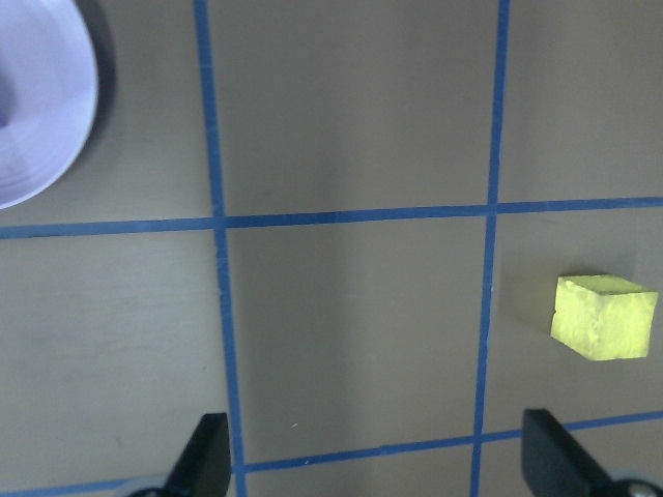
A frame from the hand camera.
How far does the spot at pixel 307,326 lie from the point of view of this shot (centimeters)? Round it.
43 cm
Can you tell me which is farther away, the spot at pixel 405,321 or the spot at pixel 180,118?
the spot at pixel 405,321
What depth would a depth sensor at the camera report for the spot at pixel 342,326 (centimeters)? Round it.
44 cm
